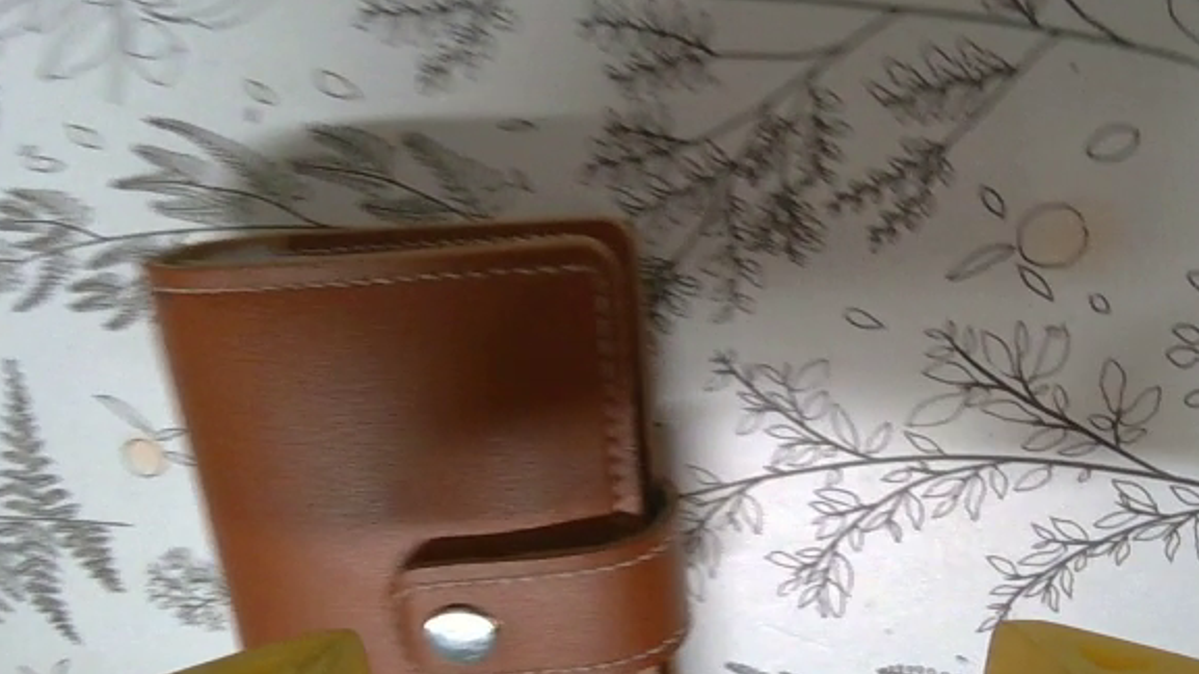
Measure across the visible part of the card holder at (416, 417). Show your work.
Actual size ≈ 6.9 cm
Edges: (229, 579), (674, 509)
Apparent size = sqrt((674 - 229)^2 + (579 - 509)^2) = 450 px
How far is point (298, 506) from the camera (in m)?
0.11
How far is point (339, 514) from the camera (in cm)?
11.4
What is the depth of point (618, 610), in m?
0.11
